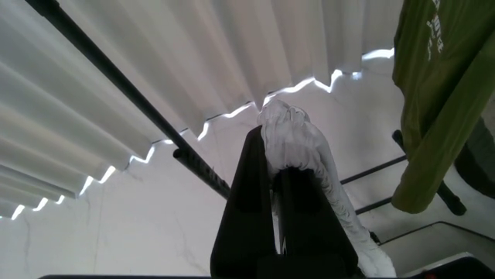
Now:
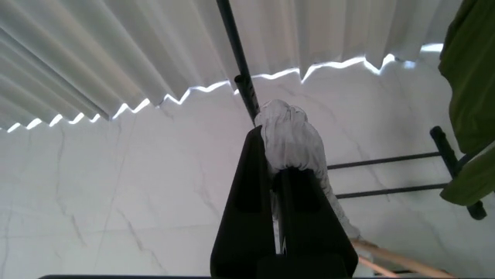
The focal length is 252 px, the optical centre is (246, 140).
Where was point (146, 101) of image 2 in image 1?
[111, 168]
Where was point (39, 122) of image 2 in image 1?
[0, 218]
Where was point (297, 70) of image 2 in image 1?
[253, 103]
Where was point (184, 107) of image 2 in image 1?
[152, 165]
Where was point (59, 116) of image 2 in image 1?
[21, 207]
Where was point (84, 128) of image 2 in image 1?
[50, 212]
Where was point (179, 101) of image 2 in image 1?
[145, 159]
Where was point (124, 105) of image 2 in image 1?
[90, 178]
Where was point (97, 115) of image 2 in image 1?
[62, 196]
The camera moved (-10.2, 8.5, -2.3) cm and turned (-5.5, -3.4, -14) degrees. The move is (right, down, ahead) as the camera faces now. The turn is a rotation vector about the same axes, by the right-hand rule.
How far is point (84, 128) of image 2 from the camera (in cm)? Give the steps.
Match in image 1: (50, 212)
Lens distortion: small
Corrected for the turn = (50, 212) rotated by (5.5, 3.4, 14) degrees = (67, 140)
Parallax in x = 67 − 84 = -17 px
Pixels from centre = 67 − 246 = -179 px
Depth = (focal length × move right − pixels from centre × move ahead) / parallax = (252 × (-10.2) − (-179) × (-2.3)) / (-17) = (-2570.4 − 411.7) / (-17) = -2982.1 / (-17) = 175.4 cm
